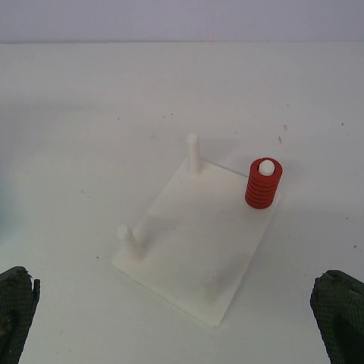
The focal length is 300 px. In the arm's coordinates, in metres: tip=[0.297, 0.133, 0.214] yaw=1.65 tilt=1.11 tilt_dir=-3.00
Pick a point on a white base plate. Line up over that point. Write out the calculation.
White base plate: at (199, 243)
Going straight down, the gripper lands at: (199, 360)
Gap right in the picture ≈ 0.006 m
Gap up in the picture ≈ 0.107 m
Picture right, in the arm's axes = (cos(yaw), sin(yaw)) = (cos(1.65), sin(1.65)) = (-0.079, 0.997)
Picture up, in the arm's axes = (-sin(yaw), cos(yaw)) = (-0.997, -0.079)
Move = gap right × picture right + gap up × picture up = 0.006 × (-0.079, 0.997) + 0.107 × (-0.997, -0.079) = (-0.107, -0.002) m
Goal = tip + move = (0.297, 0.133) + (-0.107, -0.002) = (0.190, 0.131) m
Distance to move = √((-0.107)² + (-0.002)²) = 0.107 m
Already lined up (within 0.02 m)? 0.107 ≥ 0.02, so no
